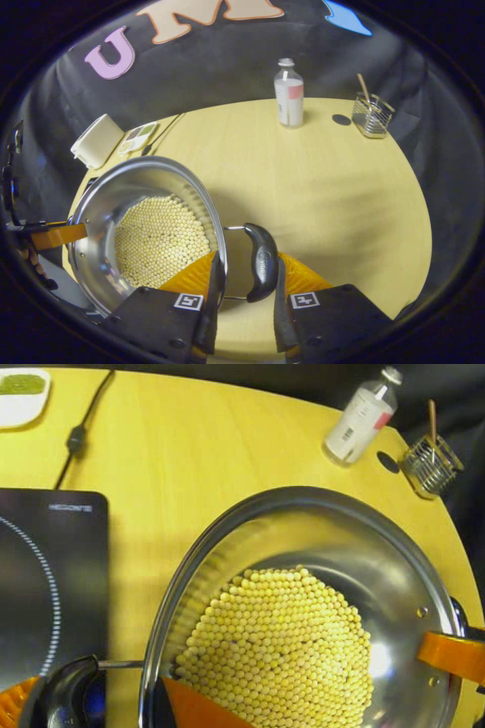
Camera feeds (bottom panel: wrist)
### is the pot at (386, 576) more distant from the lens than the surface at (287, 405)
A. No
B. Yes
A. No

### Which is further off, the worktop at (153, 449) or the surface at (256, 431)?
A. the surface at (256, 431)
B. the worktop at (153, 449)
A. the surface at (256, 431)

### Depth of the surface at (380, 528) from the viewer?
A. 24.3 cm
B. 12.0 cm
A. 24.3 cm

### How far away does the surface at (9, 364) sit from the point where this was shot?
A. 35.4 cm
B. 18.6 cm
A. 35.4 cm

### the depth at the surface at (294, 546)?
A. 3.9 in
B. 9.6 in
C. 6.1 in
B. 9.6 in

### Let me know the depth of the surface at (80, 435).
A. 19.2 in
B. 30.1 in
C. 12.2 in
C. 12.2 in

